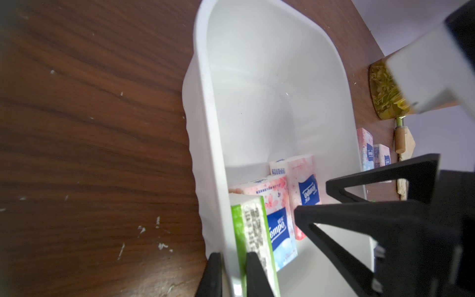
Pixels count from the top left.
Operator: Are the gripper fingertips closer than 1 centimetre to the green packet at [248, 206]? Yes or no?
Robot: No.
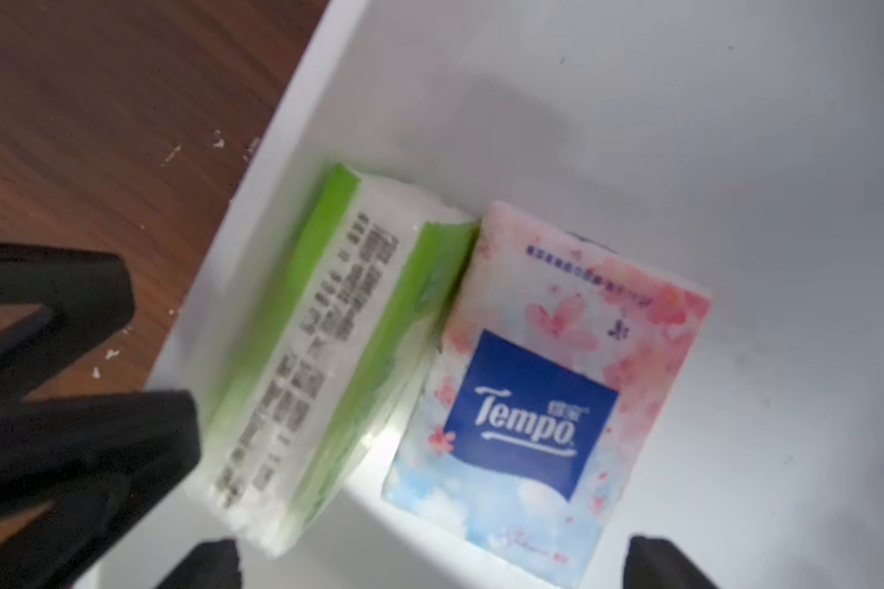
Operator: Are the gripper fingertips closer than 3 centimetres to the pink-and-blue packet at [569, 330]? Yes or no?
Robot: No.
